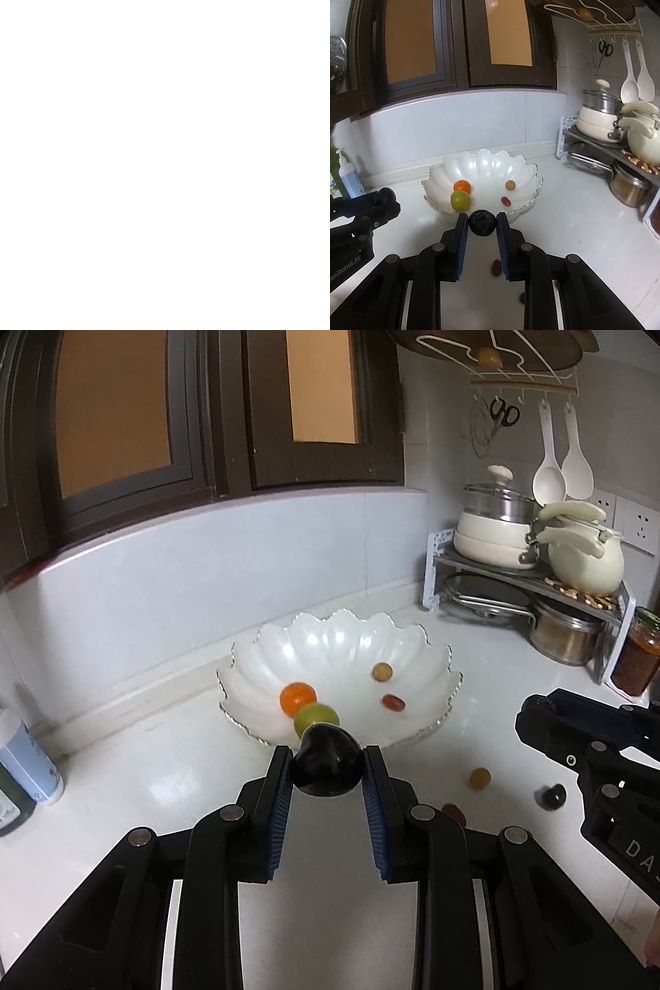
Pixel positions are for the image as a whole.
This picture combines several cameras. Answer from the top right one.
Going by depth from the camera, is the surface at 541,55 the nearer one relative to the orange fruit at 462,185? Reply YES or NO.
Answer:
NO.
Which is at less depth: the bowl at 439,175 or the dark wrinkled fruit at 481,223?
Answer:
The dark wrinkled fruit.
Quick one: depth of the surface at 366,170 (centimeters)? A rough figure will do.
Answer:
42 centimeters.
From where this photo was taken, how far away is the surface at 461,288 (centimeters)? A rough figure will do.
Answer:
19 centimeters.
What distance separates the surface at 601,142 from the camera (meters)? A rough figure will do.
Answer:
0.39 meters.
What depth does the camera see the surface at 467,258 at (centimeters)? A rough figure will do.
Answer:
25 centimeters.
